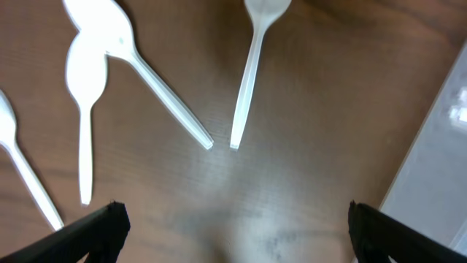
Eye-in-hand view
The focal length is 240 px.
Q1. What is the depth gap between the gripper fingertips and the white spoon at (x=86, y=62), along the approach direction only?
[A] 8 centimeters [B] 14 centimeters
A1. [B] 14 centimeters

Q2. I need to line up with the white spoon at (x=86, y=62). How far sideways?
[A] 13 centimeters right [B] 13 centimeters left
A2. [B] 13 centimeters left

Q3. I want to point straight at the white spoon at (x=86, y=62). In my camera view, up or down?
[A] down [B] up
A3. [B] up

